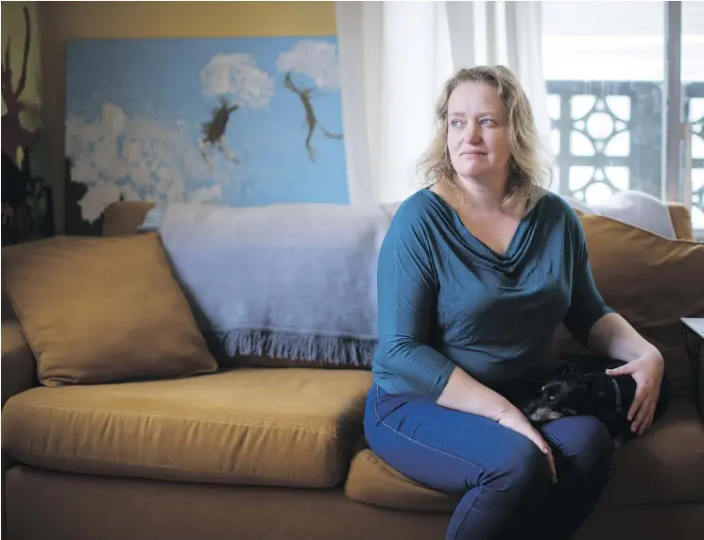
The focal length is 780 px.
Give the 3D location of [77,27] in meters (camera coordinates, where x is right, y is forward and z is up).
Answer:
(-1.02, 2.91, 0.90)

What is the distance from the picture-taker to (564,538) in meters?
1.50

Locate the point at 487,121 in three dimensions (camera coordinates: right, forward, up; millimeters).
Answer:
(300, 1733, 331)

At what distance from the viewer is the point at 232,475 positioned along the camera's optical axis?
171 centimetres

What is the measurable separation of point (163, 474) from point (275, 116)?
4.91 feet

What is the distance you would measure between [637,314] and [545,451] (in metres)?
0.72

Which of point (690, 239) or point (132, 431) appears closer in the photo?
point (132, 431)

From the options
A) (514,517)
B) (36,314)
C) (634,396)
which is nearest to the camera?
(514,517)

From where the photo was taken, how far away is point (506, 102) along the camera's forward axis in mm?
1741

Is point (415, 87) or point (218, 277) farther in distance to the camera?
point (415, 87)

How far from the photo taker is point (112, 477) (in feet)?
5.88

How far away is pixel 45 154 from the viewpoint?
2.93 metres

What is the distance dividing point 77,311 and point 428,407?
3.21ft

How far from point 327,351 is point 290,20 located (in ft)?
4.27

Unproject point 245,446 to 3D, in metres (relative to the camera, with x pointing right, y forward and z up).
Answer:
(-0.23, 1.71, -0.39)

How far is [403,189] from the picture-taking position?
275 centimetres

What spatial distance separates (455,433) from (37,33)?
7.34 feet

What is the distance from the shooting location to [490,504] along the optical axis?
1.42 m

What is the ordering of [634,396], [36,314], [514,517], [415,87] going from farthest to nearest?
[415,87] → [36,314] → [634,396] → [514,517]

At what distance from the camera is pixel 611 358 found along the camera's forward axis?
5.97 ft

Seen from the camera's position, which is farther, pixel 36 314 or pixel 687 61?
pixel 687 61

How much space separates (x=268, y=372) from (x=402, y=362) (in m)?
0.63

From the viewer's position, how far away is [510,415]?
4.98 ft
